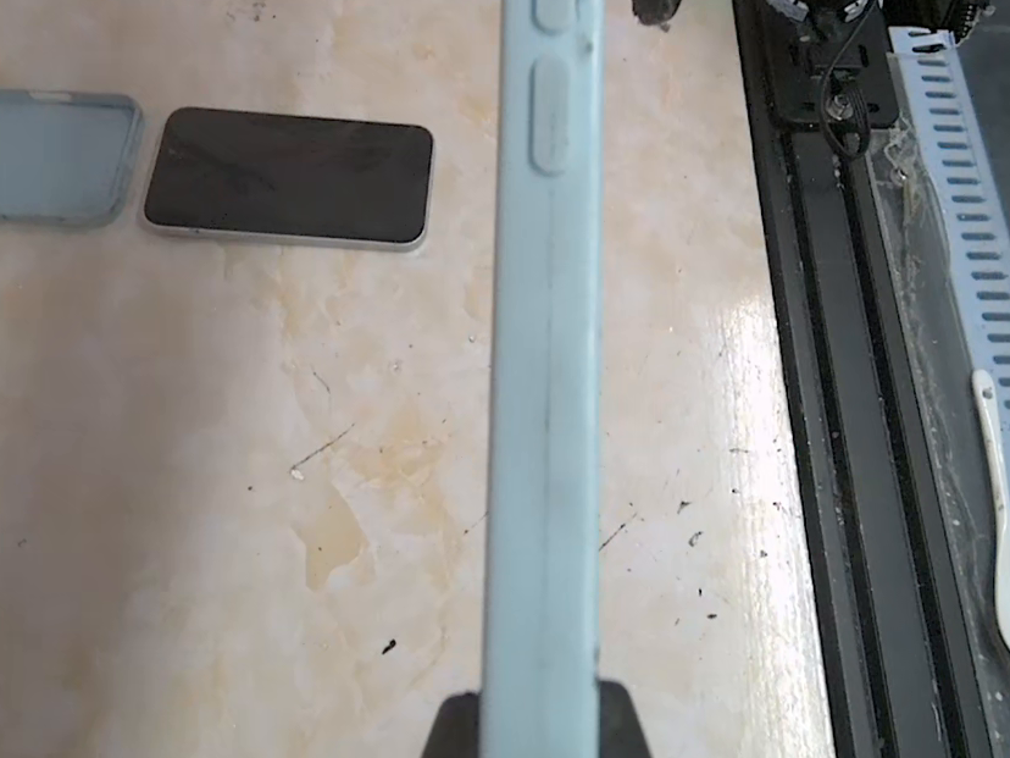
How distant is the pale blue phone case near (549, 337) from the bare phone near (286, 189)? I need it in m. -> ~0.382 meters.
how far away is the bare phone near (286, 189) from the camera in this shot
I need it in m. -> ~0.434 meters.
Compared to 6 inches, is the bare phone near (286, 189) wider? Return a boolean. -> False
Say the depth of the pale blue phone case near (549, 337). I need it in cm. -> ~7.7 centimeters.
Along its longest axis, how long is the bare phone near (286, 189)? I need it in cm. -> ~14.7 centimeters.
